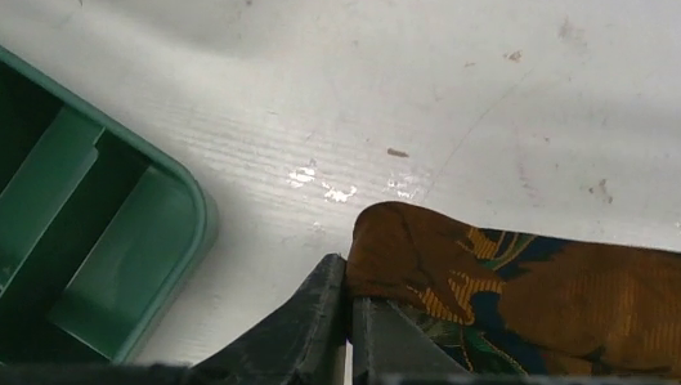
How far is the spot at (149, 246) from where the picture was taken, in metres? 0.323 metres.
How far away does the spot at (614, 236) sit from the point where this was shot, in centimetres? 32.7 centimetres.
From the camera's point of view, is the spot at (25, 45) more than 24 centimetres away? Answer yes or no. Yes.
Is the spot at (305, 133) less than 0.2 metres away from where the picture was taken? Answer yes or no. No.
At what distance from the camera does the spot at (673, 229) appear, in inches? 12.9 inches.
